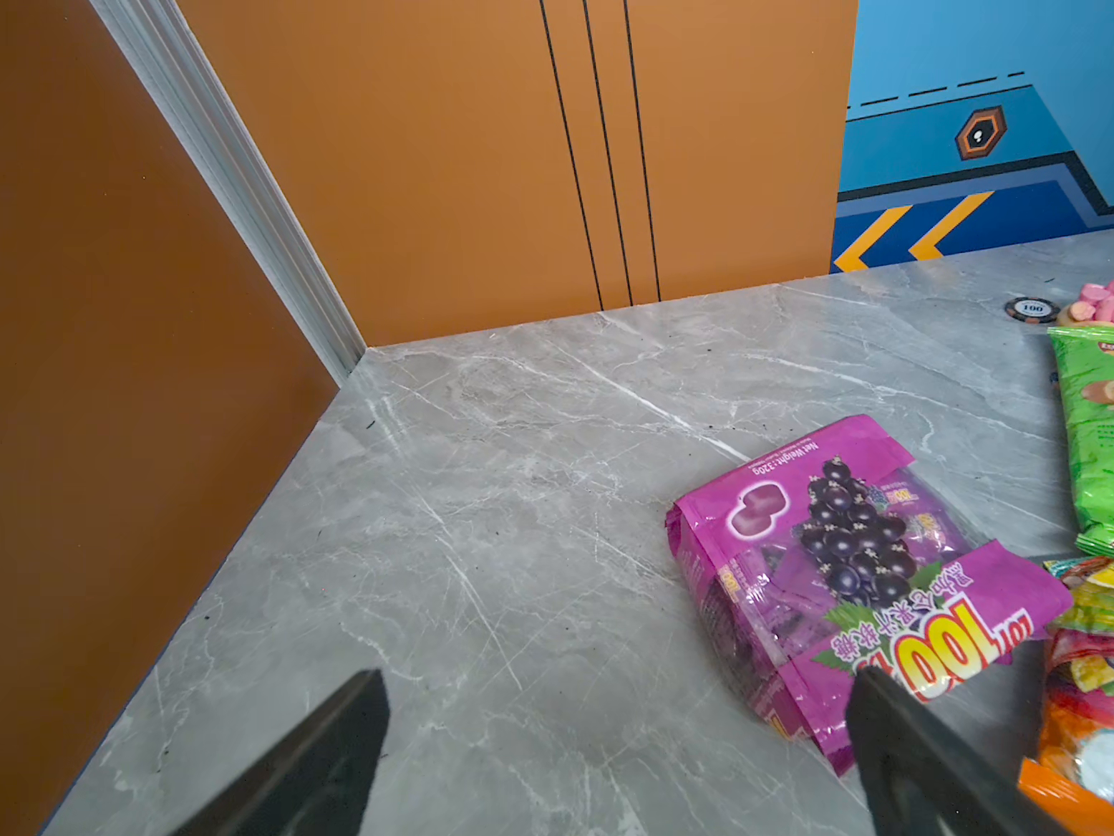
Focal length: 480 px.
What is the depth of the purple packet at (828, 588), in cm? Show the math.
Actual span ≈ 13.6 cm
Edges: (722, 663), (947, 506)
Span in the image = √((947 − 722)² + (663 − 506)²) = 274 px
Depth = focal length × actual span / span in the image = 480 × 13.6 / 274 = 23.8 cm
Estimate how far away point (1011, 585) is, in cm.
21.2
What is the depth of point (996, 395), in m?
0.381
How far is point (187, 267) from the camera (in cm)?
45.4
